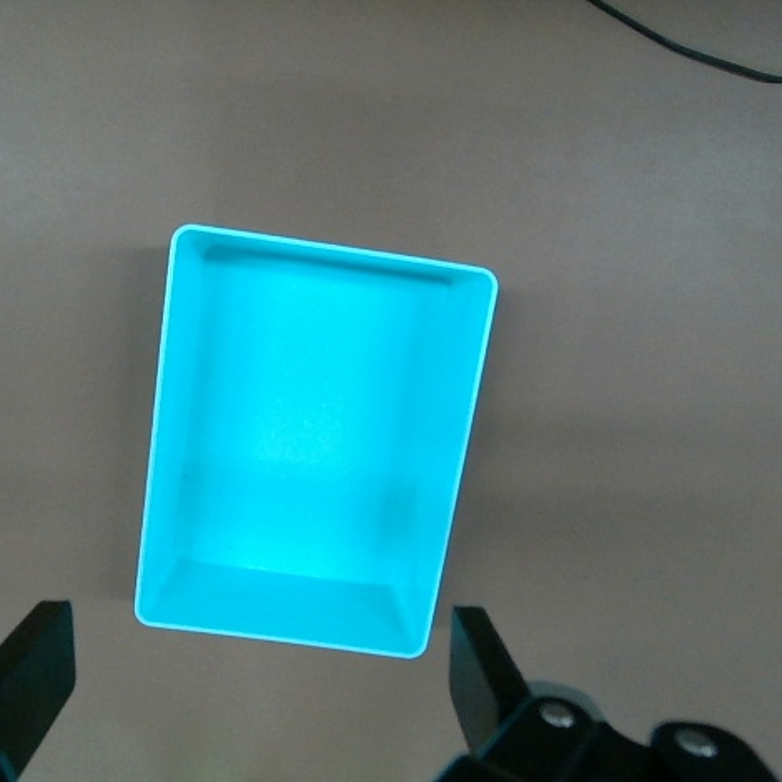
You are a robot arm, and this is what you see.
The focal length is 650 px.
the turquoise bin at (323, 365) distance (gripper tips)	42cm
